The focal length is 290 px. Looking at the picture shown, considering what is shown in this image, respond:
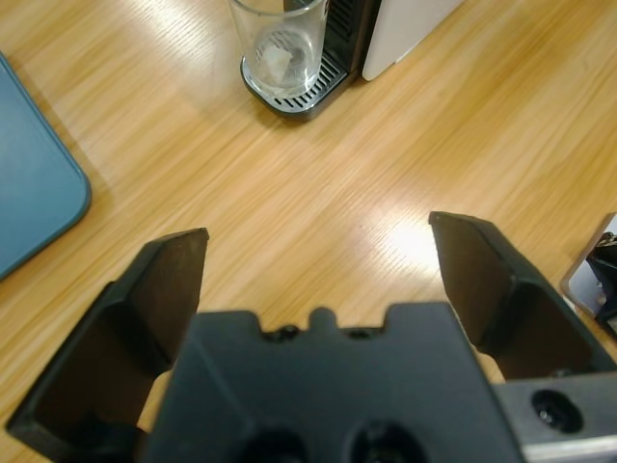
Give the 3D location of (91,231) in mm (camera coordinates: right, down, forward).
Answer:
(-202, -17, 257)

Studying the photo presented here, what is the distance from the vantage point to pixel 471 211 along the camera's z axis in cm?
28.0

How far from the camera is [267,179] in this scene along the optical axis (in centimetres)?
27.4

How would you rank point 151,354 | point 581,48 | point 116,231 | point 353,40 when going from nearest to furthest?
point 151,354
point 353,40
point 116,231
point 581,48

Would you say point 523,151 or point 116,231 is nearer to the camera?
point 116,231

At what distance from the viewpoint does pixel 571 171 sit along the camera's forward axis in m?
0.292

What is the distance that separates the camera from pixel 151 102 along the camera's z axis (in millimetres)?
277

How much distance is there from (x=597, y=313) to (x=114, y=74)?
518mm

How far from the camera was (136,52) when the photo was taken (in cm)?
28.3

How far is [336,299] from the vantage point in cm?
26.2

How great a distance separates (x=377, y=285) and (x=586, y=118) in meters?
0.297

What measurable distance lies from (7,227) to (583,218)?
0.551 m

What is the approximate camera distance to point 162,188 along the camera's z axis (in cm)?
26.6

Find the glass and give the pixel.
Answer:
[281, 43]

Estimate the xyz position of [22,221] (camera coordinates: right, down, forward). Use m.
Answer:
(-0.263, -0.026, 0.251)

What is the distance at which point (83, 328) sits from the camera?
2.54 inches

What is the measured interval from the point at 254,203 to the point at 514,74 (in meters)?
0.310

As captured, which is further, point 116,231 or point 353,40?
point 116,231
